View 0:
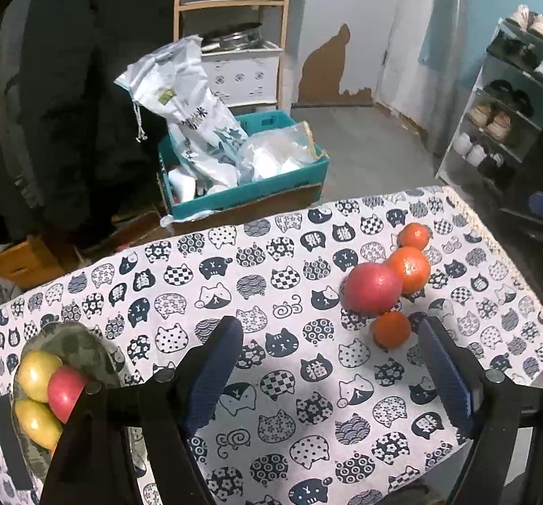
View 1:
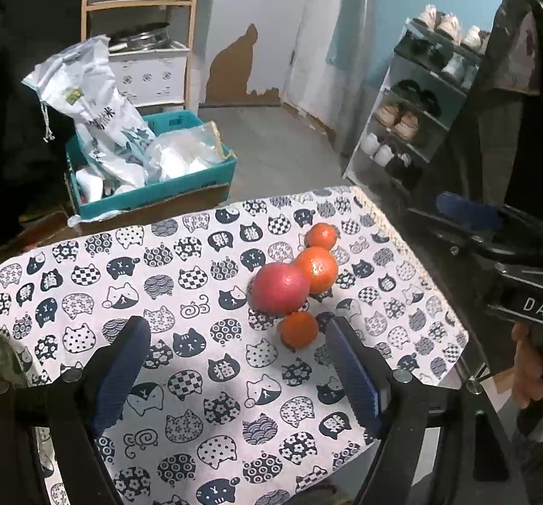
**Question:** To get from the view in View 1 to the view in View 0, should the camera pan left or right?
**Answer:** Left

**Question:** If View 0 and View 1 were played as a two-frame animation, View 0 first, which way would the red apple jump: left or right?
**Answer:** Left

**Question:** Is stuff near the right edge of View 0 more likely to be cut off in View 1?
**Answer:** No

